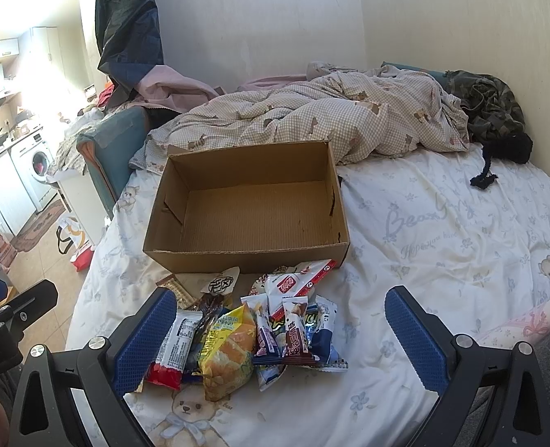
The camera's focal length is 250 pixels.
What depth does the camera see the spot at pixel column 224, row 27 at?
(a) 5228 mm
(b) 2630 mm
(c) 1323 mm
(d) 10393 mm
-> (c)
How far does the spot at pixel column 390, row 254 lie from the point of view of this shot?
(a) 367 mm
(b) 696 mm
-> (a)
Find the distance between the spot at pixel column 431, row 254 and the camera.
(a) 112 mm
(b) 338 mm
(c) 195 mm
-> (b)
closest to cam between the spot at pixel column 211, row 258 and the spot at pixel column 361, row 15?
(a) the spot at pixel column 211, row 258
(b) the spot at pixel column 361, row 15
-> (a)
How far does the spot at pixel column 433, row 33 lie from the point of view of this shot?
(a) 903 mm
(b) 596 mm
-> (a)
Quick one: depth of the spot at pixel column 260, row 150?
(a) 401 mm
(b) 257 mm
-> (a)
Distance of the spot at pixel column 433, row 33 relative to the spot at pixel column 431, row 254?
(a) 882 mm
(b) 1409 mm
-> (b)
